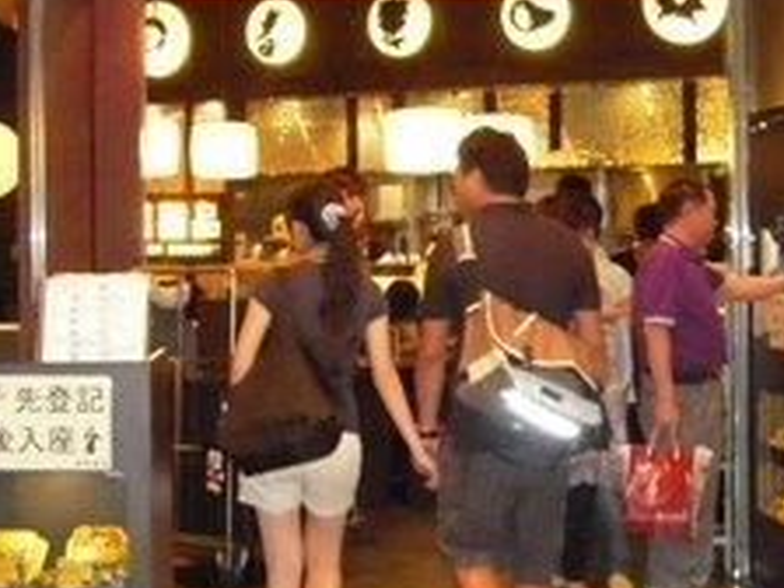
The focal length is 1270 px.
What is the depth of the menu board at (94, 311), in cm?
302.0
